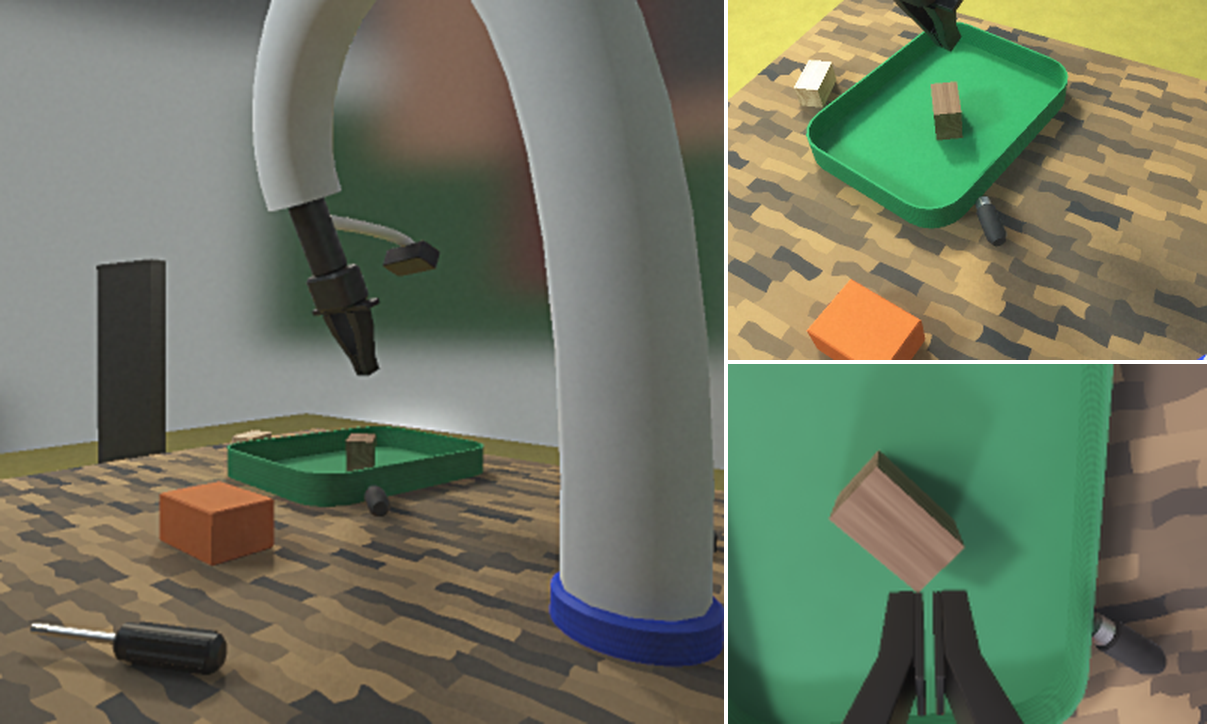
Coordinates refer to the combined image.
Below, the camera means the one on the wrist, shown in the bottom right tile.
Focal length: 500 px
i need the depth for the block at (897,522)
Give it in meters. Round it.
Depth: 0.20 meters.
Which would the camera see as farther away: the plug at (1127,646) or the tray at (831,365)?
The plug is deeper.
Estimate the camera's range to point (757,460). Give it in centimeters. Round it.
I'd say 22 centimeters.
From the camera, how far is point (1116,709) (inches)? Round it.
12 inches from the camera.
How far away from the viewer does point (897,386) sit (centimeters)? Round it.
That's 22 centimeters.
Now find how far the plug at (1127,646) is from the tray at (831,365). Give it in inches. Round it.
Roughly 8 inches in a straight line.
